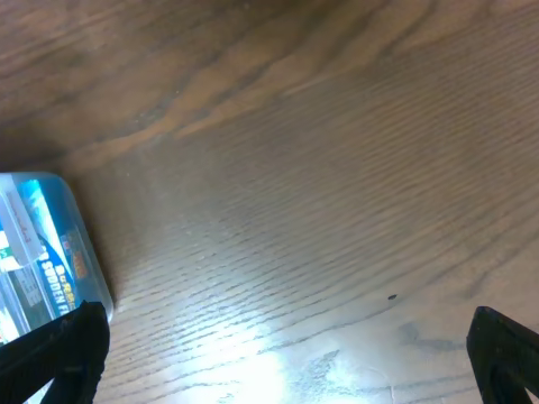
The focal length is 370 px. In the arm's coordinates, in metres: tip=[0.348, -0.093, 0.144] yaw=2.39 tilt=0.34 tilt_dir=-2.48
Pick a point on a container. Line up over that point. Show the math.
Container: pixel (15, 264)
Going straight down, the gripper lands at: (276, 229)
Gap right in the image ≈ -0.141 m
Gap up in the image ≈ -0.010 m
Image right, in the arm's axes = (cos(yaw), sin(yaw)) = (cos(2.39), sin(2.39)) = (-0.731, 0.683)
Image up, in the arm's axes = (-sin(yaw), cos(yaw)) = (-0.683, -0.731)
Move = gap right × image right + gap up × image up = -0.141 × (-0.731, 0.683) + (-0.010) × (-0.683, -0.731) = (0.110, -0.089) m
Goal = tip + move = (0.348, -0.093) + (0.110, -0.089) = (0.458, -0.182) m
Distance to move = √(0.110² + (-0.089)²) = 0.141 m
Lined up before moving (within 0.02 m)? 0.141 ≥ 0.02, so no
